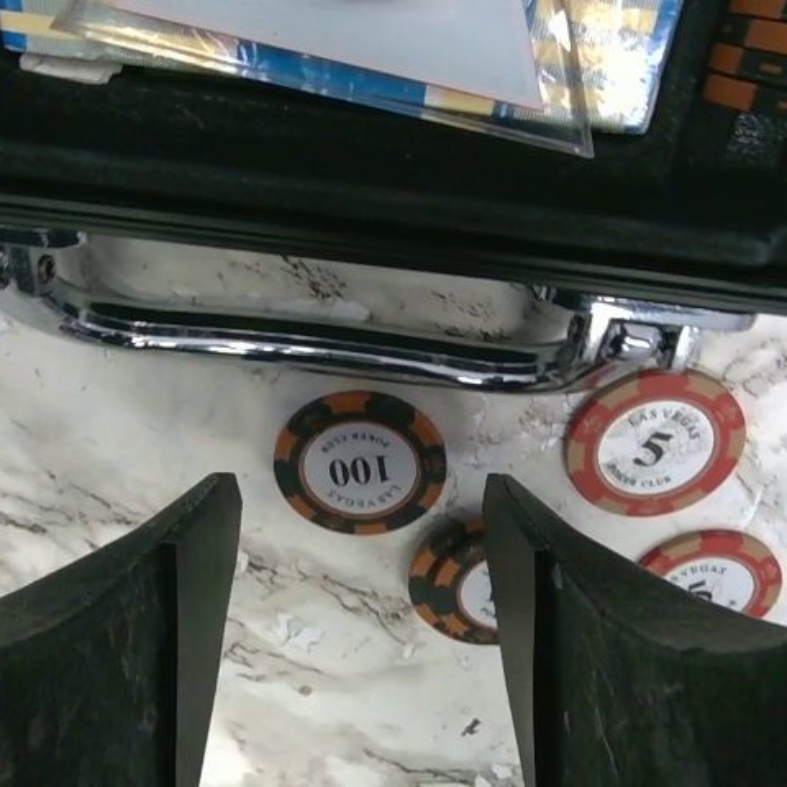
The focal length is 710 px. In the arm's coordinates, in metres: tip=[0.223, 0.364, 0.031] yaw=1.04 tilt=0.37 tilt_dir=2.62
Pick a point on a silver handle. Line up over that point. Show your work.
Silver handle: pixel (5, 271)
Going straight down, the gripper lands at: (366, 449)
Error right in the picture ≈ -0.054 m
Error up in the picture ≈ 0.054 m
Picture right, in the arm's axes = (cos(yaw), sin(yaw)) = (cos(1.04), sin(1.04)) = (0.506, 0.862)
Picture up, in the arm's axes = (-sin(yaw), cos(yaw)) = (-0.862, 0.506)
Move = error right × picture right + error up × picture up = -0.054 × (0.506, 0.862) + 0.054 × (-0.862, 0.506) = (-0.074, -0.019) m
Goal = tip + move = (0.223, 0.364) + (-0.074, -0.019) = (0.149, 0.345) m
Distance to move = √((-0.074)² + (-0.019)²) = 0.076 m
Lined up before moving (within 0.02 m)? 0.076 ≥ 0.02, so no
